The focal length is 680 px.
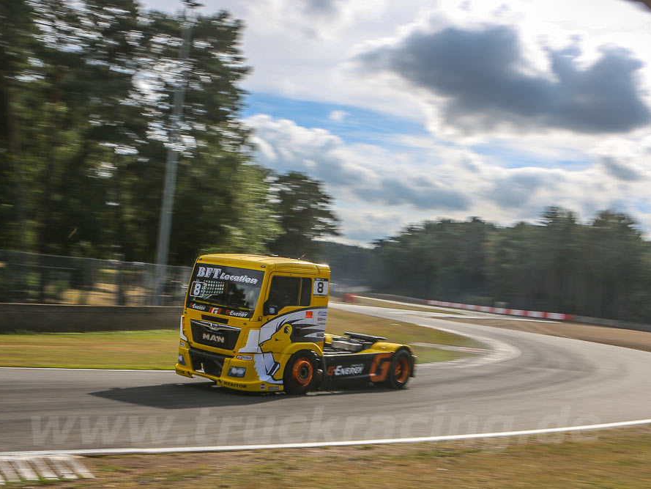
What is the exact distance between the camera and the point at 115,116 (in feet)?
96.1

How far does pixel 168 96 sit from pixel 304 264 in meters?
19.4

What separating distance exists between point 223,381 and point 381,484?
5.67 m

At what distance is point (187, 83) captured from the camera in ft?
100

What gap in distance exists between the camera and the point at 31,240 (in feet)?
95.6

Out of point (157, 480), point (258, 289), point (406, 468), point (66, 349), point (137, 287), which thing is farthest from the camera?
point (137, 287)

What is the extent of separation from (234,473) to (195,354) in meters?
5.73

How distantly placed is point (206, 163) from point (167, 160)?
2226 mm

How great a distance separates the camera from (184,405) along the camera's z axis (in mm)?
10853

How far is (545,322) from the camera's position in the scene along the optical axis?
174 feet

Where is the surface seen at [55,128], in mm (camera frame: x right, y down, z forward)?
(-11633, -4980, 28907)

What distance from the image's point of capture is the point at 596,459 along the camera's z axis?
9152mm

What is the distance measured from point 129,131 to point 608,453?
24905 mm

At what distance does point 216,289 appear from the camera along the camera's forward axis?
1274cm

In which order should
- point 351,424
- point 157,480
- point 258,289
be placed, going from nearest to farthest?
point 157,480 → point 351,424 → point 258,289

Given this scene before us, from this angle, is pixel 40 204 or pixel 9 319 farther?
pixel 40 204

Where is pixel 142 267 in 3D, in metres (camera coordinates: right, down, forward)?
(-6.76, 0.87, 24.82)

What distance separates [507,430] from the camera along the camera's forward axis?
36.0 feet

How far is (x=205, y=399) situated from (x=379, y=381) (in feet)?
14.5

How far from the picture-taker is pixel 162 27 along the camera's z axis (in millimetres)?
29764

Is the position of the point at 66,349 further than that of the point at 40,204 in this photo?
No

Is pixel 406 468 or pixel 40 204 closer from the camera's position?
pixel 406 468

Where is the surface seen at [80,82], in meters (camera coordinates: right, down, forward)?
(-9.96, -6.57, 27.27)
